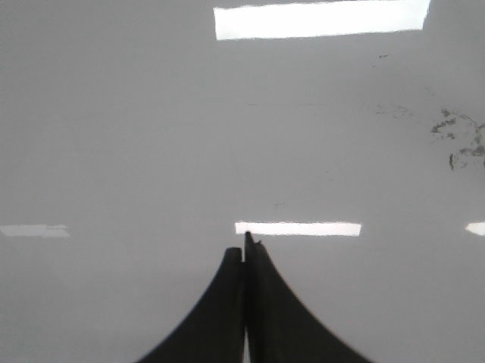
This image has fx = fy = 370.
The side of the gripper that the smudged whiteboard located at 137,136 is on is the left.
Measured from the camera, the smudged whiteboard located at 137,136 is 13.9 in away.
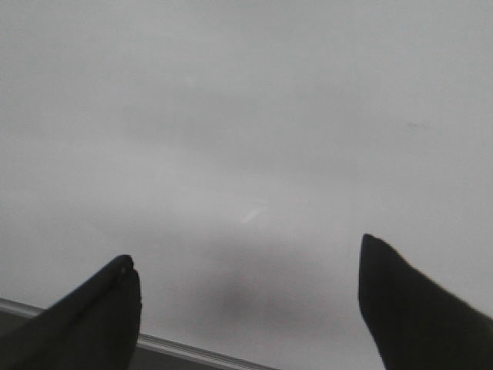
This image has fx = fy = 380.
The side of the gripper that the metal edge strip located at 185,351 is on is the left.
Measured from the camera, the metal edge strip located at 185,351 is 13.9 in away.
